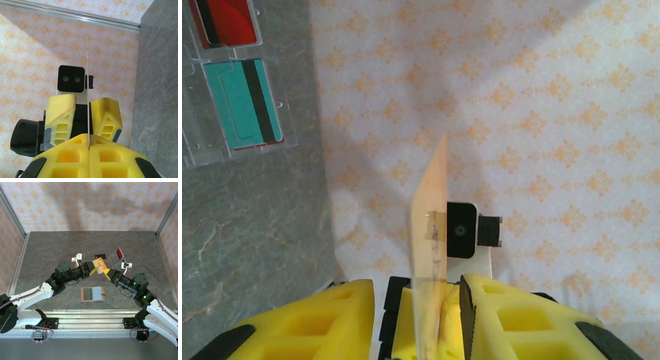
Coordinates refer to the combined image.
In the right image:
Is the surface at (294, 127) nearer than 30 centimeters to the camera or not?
No
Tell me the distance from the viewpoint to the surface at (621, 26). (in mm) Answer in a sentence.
From the viewpoint of this photo, the surface at (621, 26) is 625 millimeters away.
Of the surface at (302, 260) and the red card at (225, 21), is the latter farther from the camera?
No
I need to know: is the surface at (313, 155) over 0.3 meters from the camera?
Yes
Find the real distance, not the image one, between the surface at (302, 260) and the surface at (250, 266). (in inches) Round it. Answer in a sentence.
The distance of the surface at (302, 260) from the surface at (250, 266) is about 5 inches.
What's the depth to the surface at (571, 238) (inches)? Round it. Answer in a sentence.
The camera sees the surface at (571, 238) at a depth of 26 inches.
